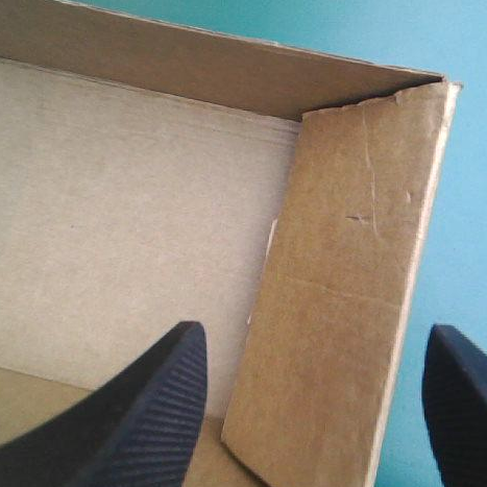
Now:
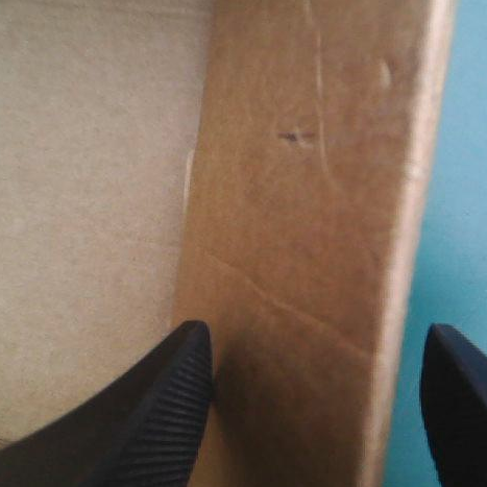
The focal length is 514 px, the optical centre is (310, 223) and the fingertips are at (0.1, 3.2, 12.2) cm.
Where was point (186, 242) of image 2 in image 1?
[269, 272]
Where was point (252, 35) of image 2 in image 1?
[329, 164]
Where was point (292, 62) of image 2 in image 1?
[356, 182]
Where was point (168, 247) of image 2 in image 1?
[255, 280]
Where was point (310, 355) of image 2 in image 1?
[367, 313]
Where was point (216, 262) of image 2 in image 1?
[296, 280]
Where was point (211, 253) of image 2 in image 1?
[292, 276]
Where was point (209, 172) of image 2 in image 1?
[291, 232]
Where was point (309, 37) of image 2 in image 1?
[368, 173]
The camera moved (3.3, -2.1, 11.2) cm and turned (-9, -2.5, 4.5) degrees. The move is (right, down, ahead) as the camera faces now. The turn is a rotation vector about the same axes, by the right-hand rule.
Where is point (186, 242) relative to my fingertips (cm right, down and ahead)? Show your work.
Match in image 1: (269, 272)
Lens distortion: small
With the camera's turn undone = (269, 272) rotated by (9, 2.5, -4.5) degrees = (292, 193)
Disparity in x = 292 - 186 = 106 px
Pixels from centre = 292 - 310 = -18 px
Depth = (focal length × move right - pixels from centre × move ahead) / disparity = (514 × 3.3 - (-18) × 11.2) / 106 = (1696.2 - (-201.6)) / 106 = 1897.8 / 106 = 17.9 cm
Right of the camera = (x - centre x) × depth / focal length = (186 - 310) × 17.9 / 514 = -4.3 cm
Down from the camera = (y - centre y) × depth / focal length = (242 - 223) × 17.9 / 514 = 0.7 cm
From the fingertips = (right, down, depth) - fingertips = (-4.3, 0.7, 17.9) - (0.1, 3.2, 12.2) = (-4.4, -2.5, 5.7) cm
Would closing now pinch that exact spot? no
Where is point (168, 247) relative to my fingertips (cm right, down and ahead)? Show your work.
Match in image 1: (255, 280)
Lens distortion: small
With the camera's turn undone = (255, 280) rotated by (9, 2.5, -4.5) degrees = (279, 202)
Disparity in x = 279 - 168 = 111 px
Pixels from centre = 279 - 310 = -31 px
Depth = (focal length × move right - pixels from centre × move ahead) / disparity = (514 × 3.3 - (-31) × 11.2) / 111 = (1696.2 - (-347.2)) / 111 = 2043.4 / 111 = 18.4 cm
Right of the camera = (x - centre x) × depth / focal length = (168 - 310) × 18.4 / 514 = -5.1 cm
Down from the camera = (y - centre y) × depth / focal length = (247 - 223) × 18.4 / 514 = 0.9 cm
From the fingertips = (right, down, depth) - fingertips = (-5.1, 0.9, 18.4) - (0.1, 3.2, 12.2) = (-5.2, -2.3, 6.2) cm
Would closing now pinch that exact spot? no
